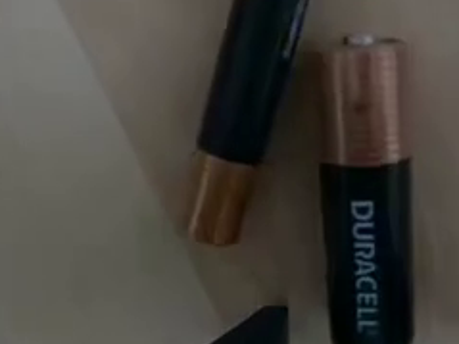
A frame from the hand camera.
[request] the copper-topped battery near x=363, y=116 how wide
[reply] Roughly 1.1 cm.
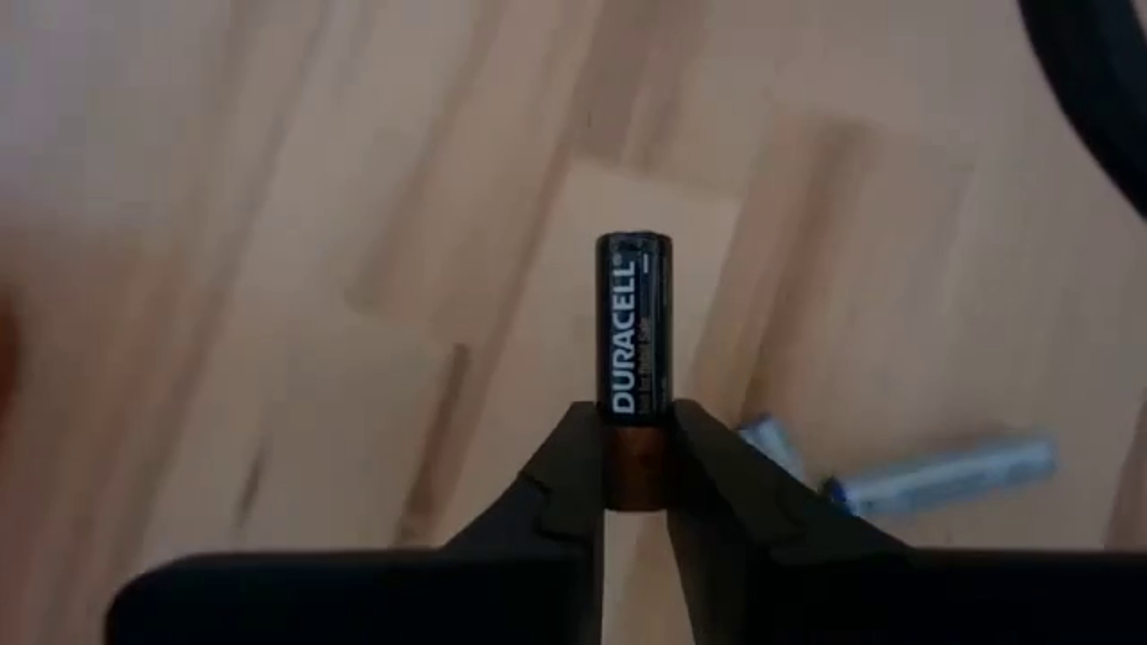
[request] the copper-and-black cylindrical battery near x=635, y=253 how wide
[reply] Roughly 1.2 cm.
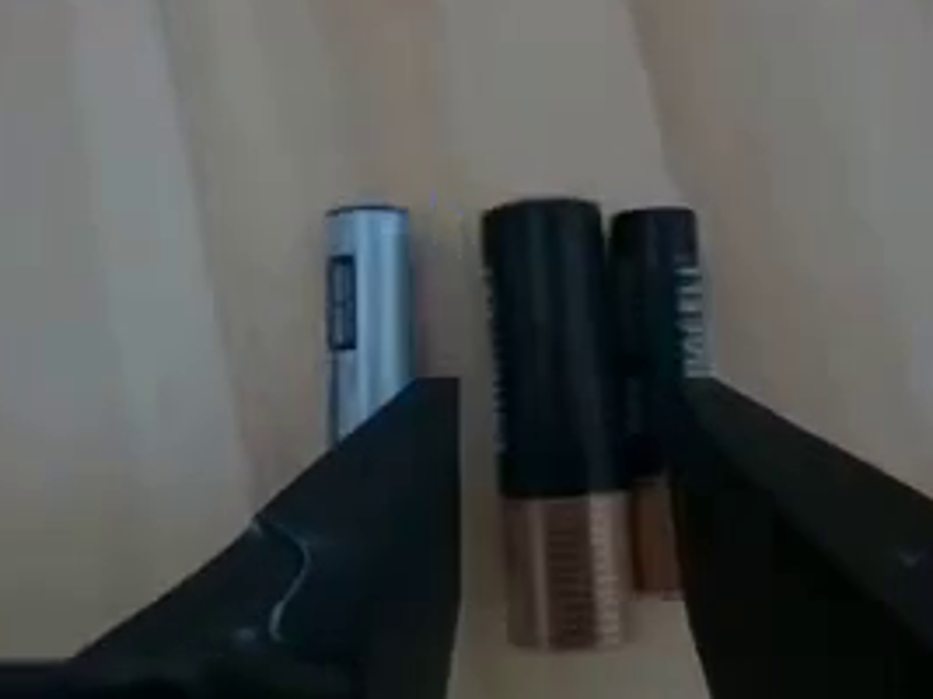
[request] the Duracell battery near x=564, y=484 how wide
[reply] Roughly 1.2 cm.
